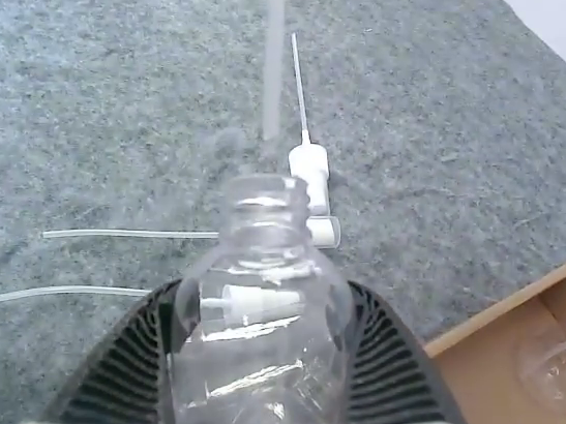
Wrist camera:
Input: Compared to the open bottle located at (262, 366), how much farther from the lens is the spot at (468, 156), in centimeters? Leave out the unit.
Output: 23.4
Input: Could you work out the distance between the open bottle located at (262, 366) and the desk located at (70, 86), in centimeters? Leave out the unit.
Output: 26.2
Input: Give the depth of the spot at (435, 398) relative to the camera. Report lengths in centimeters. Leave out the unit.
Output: 8.8
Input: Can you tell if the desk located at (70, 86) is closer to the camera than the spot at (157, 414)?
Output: No
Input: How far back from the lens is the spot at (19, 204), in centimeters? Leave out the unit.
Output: 26.6
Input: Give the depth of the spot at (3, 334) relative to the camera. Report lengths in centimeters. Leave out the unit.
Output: 23.5
